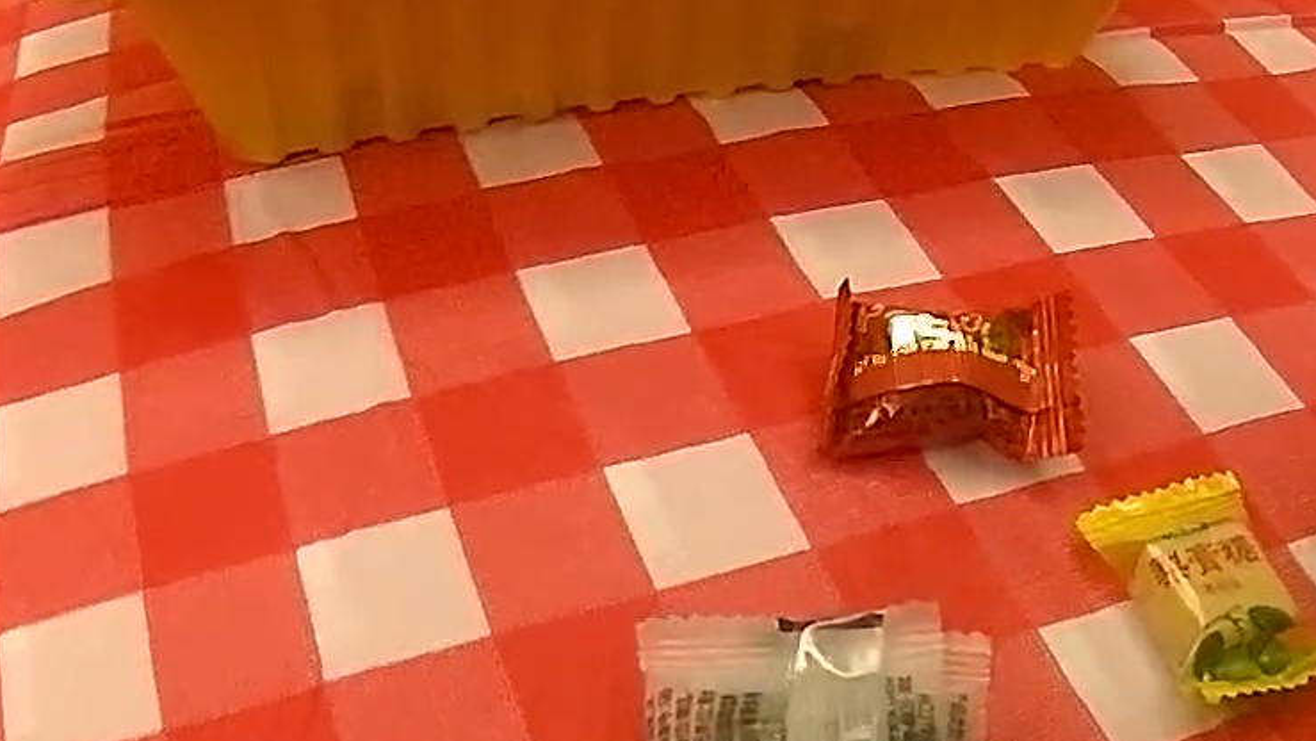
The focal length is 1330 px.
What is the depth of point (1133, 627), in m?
0.217
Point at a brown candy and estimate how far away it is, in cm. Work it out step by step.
Position in the image: (917, 378)
Edges: (833, 370), (1077, 377)
Span in pixels = sqrt((1077 - 833)**2 + (377 - 370)**2) = 244 px
Real span ~ 4.3 cm
Distance from the camera = focal length * real span / span in pixels = 1330 * 4.3 / 244 = 23.4 cm
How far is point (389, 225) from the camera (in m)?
0.265
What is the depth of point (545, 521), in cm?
22.1
